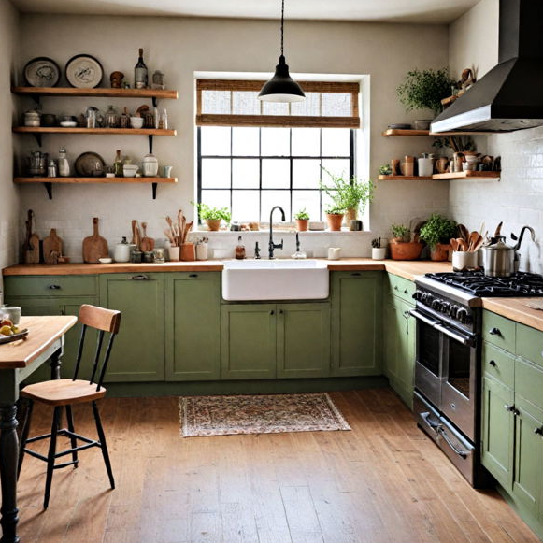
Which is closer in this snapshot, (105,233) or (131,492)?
(131,492)

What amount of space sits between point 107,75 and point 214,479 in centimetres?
357

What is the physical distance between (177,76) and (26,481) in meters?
3.55

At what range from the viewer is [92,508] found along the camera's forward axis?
140 inches

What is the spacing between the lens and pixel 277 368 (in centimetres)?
570

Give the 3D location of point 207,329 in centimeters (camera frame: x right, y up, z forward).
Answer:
(-49, -44, 561)

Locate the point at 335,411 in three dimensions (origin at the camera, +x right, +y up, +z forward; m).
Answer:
(0.46, -1.00, 5.20)

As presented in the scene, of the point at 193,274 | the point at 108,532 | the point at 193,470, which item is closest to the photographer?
the point at 108,532

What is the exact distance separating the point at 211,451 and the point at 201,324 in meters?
1.41

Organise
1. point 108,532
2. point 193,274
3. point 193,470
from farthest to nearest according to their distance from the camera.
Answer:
point 193,274, point 193,470, point 108,532

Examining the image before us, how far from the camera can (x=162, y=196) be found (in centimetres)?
616

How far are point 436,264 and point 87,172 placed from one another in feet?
9.57

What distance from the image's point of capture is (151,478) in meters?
3.97

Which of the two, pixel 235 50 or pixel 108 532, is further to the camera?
pixel 235 50

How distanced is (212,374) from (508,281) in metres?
2.40

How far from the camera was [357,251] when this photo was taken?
6394 millimetres

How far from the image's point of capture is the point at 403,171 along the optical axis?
6201 millimetres

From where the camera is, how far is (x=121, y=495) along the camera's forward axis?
373 cm

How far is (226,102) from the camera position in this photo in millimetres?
6343

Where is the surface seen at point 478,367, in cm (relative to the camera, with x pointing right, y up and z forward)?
(108, -50, 382)

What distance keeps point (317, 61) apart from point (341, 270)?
1.84 metres

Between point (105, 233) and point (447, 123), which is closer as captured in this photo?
point (447, 123)

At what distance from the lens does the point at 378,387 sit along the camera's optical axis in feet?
19.2
